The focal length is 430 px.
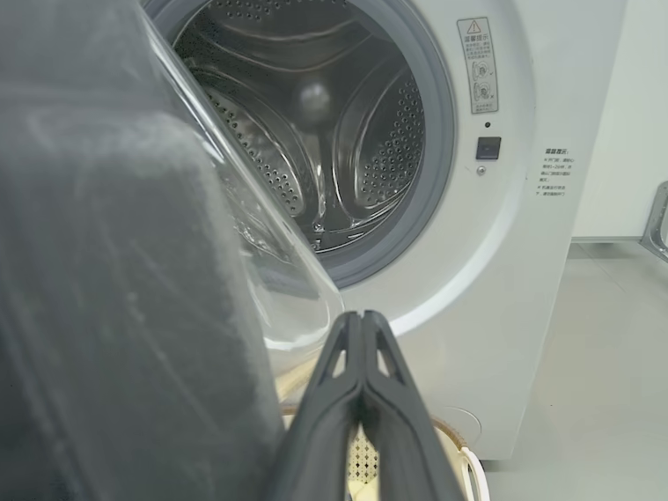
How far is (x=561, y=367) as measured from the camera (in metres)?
0.80

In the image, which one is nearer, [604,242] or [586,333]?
[586,333]

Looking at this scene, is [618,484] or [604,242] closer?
[618,484]

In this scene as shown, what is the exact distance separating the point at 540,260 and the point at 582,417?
0.41m

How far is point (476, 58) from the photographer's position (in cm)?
37.3

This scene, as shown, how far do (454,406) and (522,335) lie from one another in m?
0.13

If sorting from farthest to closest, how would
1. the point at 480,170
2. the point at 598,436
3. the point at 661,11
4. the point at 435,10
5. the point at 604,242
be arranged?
the point at 604,242
the point at 661,11
the point at 598,436
the point at 480,170
the point at 435,10

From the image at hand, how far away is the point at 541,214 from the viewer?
1.364ft

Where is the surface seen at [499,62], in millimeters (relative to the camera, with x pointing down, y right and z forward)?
(-164, 144, 372)

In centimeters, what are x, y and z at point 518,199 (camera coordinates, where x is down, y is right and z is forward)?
(-4.9, 17.9, 41.1)

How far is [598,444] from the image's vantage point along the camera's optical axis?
63.8 cm

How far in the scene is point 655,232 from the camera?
43.86 inches

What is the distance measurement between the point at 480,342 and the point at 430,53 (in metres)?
0.31

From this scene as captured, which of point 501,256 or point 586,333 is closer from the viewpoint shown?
point 501,256

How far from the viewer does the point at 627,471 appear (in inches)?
23.41

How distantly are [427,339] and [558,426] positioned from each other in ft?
1.19

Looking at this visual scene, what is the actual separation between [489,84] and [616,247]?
1.10m

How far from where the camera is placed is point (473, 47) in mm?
369

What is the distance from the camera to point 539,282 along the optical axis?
1.481 ft

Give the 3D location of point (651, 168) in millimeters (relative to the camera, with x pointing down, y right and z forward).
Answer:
(-208, 804, 1047)

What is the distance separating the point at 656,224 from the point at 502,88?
102.1cm

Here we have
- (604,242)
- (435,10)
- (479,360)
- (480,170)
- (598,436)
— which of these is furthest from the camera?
(604,242)

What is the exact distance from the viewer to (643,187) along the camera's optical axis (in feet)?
3.51
